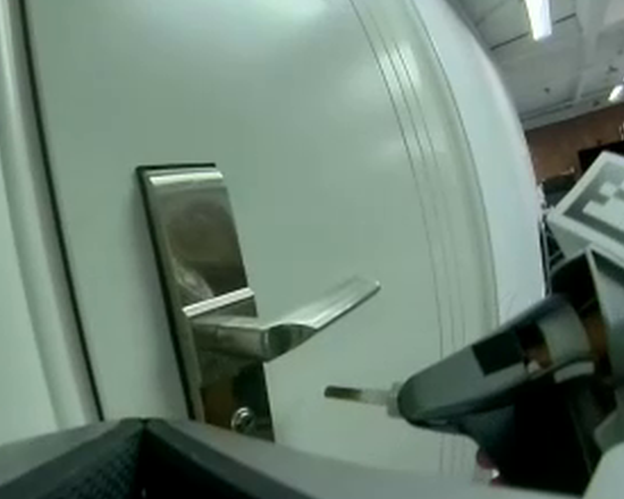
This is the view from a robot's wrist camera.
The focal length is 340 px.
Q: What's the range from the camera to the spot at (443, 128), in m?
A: Its depth is about 0.827 m.
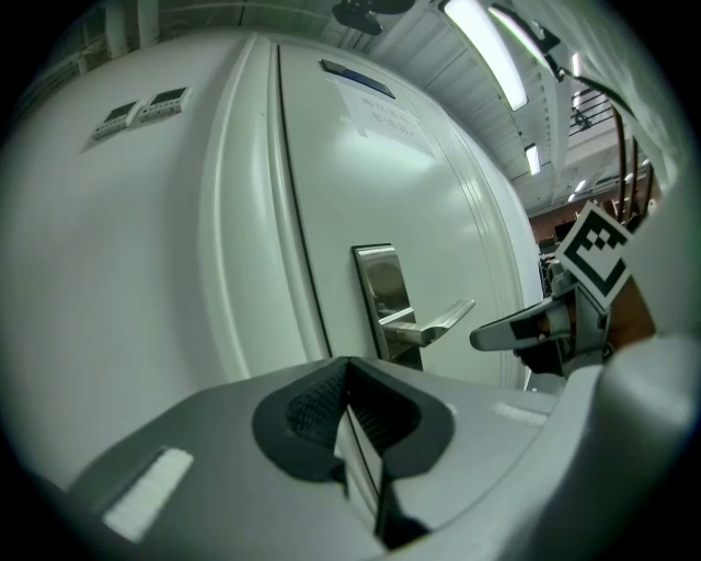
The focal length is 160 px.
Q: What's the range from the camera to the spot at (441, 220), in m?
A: Its depth is about 0.332 m.
